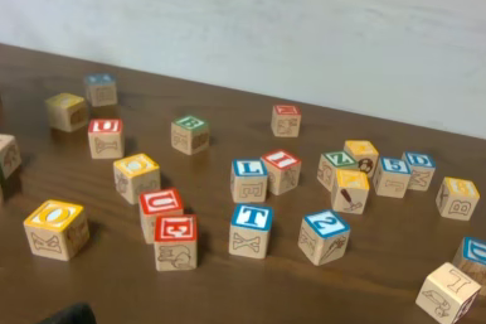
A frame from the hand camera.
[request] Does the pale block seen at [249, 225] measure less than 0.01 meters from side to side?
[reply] No.
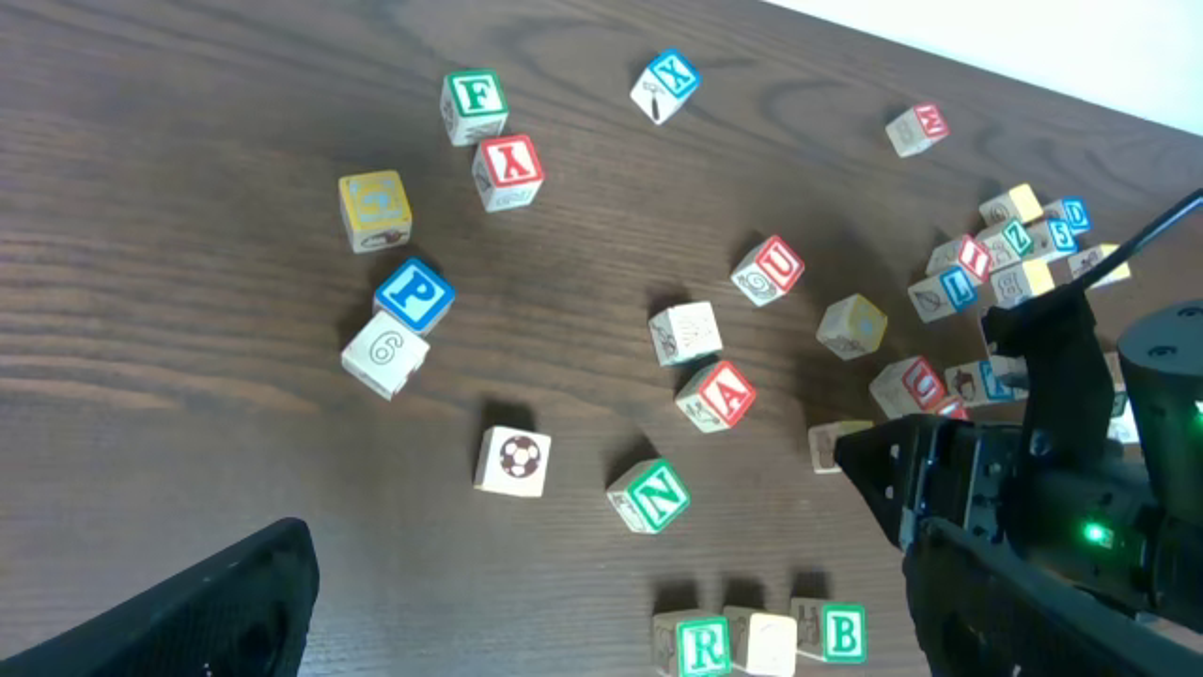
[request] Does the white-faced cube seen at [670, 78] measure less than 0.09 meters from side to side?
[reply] Yes.
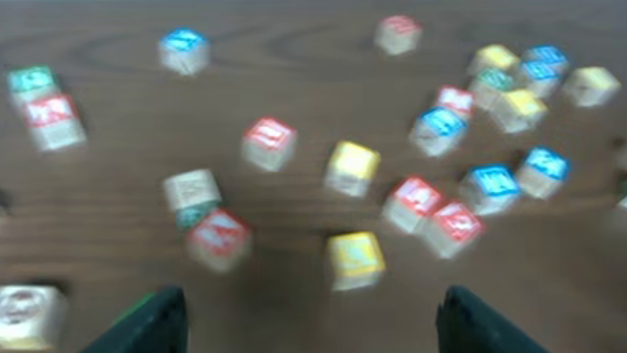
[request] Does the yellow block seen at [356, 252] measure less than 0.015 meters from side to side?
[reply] No.
